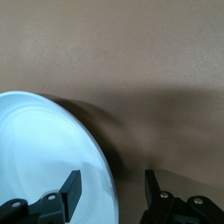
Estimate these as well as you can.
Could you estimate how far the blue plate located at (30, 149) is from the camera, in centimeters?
21.4 cm
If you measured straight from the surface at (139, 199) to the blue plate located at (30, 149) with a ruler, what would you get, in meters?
0.134 m
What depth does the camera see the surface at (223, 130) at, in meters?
0.132 m
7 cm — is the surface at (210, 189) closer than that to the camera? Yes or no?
no
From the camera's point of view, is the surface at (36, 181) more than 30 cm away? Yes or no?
no
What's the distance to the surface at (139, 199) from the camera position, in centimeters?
16.9 cm
